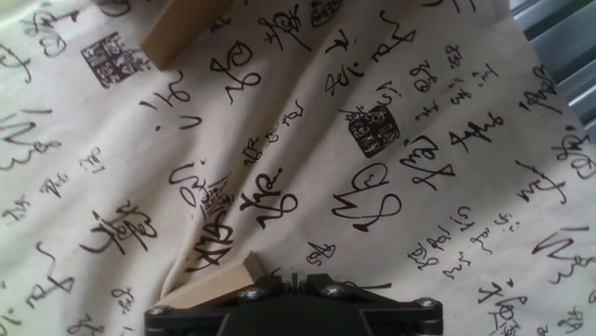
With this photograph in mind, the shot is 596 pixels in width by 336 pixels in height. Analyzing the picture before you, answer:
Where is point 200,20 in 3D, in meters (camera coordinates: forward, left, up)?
(0.280, 0.066, 0.095)

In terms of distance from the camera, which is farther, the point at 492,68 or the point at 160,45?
the point at 492,68

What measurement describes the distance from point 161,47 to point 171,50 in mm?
17

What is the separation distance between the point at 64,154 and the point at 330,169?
0.598ft

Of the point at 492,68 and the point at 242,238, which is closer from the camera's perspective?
the point at 242,238

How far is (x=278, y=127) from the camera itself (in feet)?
0.998

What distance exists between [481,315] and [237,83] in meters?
0.248

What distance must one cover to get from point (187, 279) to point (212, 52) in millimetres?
159

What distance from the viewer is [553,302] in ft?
1.060

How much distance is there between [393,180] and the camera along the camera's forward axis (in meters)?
0.316

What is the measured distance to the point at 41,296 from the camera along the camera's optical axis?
0.274m

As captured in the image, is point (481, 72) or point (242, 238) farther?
point (481, 72)

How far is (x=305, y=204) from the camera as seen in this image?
11.94 inches

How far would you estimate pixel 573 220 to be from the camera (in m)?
0.332

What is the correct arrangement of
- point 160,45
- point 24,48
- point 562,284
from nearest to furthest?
point 160,45, point 24,48, point 562,284

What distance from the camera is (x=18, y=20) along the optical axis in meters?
0.288

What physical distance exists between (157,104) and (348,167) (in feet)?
0.469

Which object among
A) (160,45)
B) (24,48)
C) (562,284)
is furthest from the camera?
(562,284)

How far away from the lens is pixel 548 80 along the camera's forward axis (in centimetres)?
33.8

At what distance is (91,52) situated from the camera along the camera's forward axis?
0.293 m

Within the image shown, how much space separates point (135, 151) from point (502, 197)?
27.4 centimetres

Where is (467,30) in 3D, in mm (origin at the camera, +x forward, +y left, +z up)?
(331, -131, 105)

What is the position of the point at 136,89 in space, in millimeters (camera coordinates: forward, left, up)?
(293, 114, 52)
